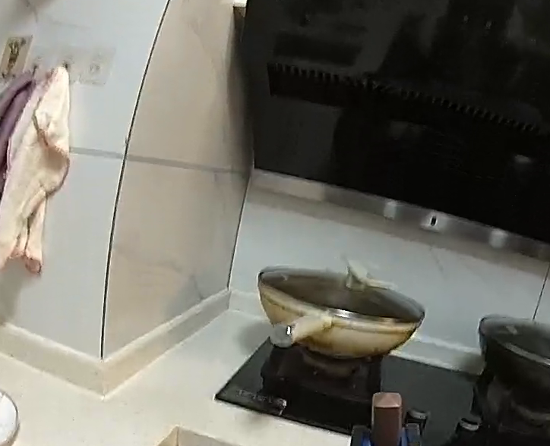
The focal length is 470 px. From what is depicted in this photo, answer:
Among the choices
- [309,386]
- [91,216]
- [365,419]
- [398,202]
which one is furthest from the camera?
[398,202]

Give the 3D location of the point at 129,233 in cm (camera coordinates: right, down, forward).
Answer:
(-22.5, 0.8, 69.8)

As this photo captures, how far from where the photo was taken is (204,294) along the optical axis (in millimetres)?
1073

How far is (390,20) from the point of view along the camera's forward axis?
74.8 centimetres

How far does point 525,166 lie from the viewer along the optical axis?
34.84 inches

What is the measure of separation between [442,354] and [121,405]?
30.73 inches

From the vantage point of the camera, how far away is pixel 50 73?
2.124 feet

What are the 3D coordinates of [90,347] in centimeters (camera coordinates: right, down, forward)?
(-29.4, 17.6, 67.2)

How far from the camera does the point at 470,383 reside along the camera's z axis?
0.954 metres

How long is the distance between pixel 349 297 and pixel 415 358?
39.9cm

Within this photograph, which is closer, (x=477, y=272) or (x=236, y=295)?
(x=477, y=272)

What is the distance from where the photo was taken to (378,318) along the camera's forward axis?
746 millimetres

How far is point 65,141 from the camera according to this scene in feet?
2.134

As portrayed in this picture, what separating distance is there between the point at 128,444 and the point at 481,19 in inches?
33.12

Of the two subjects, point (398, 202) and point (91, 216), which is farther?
point (398, 202)

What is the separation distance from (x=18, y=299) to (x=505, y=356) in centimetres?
86.3

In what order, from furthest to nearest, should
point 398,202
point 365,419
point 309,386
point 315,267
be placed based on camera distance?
point 315,267, point 398,202, point 309,386, point 365,419

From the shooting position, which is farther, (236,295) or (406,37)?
(236,295)

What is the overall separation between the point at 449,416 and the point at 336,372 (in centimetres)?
23.4

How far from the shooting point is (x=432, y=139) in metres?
0.935

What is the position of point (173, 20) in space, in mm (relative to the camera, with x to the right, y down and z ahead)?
(-164, -306, 651)

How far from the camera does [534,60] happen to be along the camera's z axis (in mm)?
683

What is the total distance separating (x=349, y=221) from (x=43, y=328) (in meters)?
0.744
